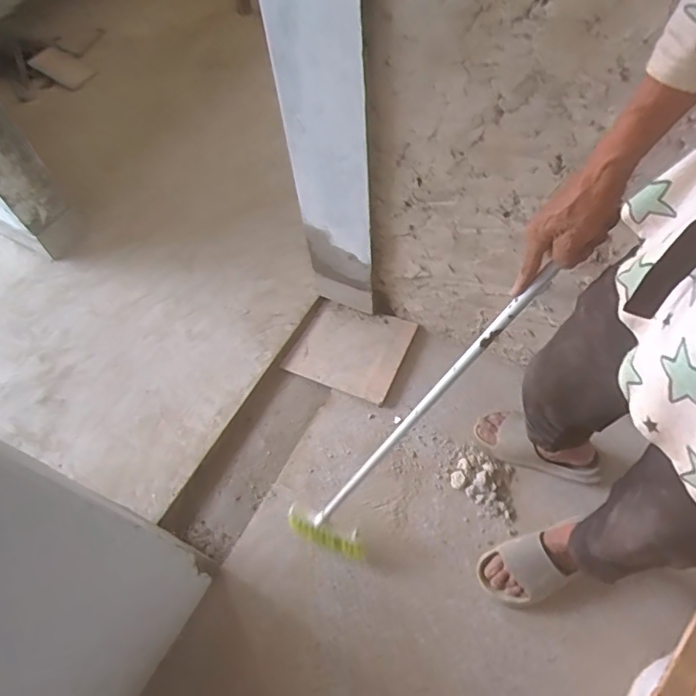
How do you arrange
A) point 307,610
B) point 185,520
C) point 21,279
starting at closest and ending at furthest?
point 307,610 → point 185,520 → point 21,279

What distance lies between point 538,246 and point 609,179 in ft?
0.312

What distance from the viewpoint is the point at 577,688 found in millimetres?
880

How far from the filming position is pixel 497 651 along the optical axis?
928 millimetres

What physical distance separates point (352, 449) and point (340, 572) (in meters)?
0.264

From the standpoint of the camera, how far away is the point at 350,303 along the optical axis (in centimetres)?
131.0

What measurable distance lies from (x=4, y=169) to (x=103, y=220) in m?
0.265

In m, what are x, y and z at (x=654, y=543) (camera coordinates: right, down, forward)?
(0.307, 0.196, 0.496)

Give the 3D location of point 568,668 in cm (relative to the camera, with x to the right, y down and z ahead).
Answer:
(40.0, 58.2, 89.7)

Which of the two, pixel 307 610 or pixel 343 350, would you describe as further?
pixel 343 350

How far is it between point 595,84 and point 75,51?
6.911 ft

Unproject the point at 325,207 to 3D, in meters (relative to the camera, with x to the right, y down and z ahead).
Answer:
(-0.047, -0.295, 1.036)

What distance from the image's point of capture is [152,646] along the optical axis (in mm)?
888

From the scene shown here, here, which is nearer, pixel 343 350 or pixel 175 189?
pixel 343 350

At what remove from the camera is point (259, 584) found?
3.305 ft

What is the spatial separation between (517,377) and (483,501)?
30.0 centimetres

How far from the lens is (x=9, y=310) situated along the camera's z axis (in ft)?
4.541

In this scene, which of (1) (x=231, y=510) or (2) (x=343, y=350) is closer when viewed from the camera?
(1) (x=231, y=510)

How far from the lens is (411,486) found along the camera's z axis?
1.089 m

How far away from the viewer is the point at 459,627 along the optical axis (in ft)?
3.141

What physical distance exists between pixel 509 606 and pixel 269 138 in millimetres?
1452

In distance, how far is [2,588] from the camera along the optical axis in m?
0.669

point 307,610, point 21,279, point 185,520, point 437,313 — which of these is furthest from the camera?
point 21,279
